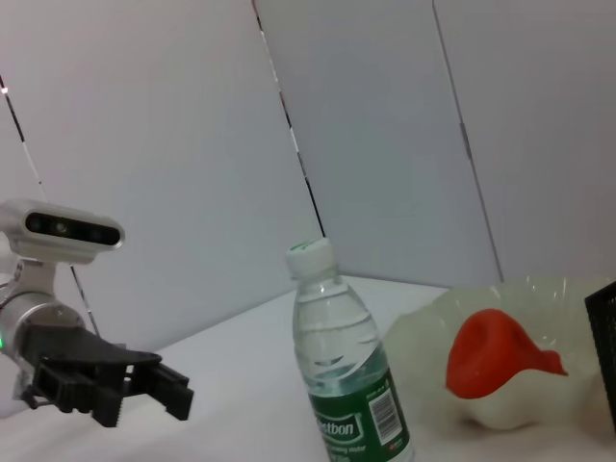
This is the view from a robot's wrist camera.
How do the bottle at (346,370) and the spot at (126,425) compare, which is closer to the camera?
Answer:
bottle at (346,370)
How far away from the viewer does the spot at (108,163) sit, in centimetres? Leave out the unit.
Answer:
87.1
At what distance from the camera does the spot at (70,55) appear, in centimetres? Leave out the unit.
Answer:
83.8
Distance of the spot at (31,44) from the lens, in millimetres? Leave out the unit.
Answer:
814
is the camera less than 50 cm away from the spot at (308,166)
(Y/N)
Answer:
N
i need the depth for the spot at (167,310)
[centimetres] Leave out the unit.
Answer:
92.6
